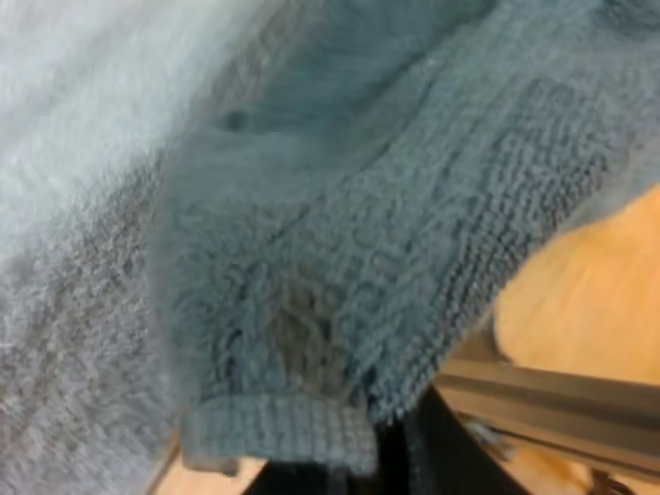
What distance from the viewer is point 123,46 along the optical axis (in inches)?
11.63

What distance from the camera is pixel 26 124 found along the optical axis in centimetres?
27.3

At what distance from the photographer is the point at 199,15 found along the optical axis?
1.029ft

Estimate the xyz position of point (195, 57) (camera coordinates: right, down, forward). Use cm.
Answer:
(-7.3, -9.9, 31.1)

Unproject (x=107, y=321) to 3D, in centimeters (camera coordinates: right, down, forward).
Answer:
(-10.5, 2.8, 28.1)

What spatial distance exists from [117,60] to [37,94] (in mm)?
39

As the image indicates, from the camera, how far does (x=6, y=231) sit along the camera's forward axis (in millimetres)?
266

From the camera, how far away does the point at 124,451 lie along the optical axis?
0.916 ft

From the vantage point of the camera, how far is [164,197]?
0.29 meters

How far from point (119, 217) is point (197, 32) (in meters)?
0.10

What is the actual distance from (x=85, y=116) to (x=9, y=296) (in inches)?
3.37

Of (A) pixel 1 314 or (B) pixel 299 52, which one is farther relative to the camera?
(B) pixel 299 52

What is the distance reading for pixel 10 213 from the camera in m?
0.27

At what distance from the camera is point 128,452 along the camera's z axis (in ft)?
0.92

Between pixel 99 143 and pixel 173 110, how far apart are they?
3.9 cm

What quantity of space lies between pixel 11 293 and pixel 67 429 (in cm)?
6.2

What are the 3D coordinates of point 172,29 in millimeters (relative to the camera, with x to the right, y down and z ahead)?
(-83, -111, 307)

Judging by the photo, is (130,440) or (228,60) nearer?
(130,440)

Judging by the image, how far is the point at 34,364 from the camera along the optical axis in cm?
26.6

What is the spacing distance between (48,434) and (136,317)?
0.06 metres

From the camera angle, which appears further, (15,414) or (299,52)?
(299,52)
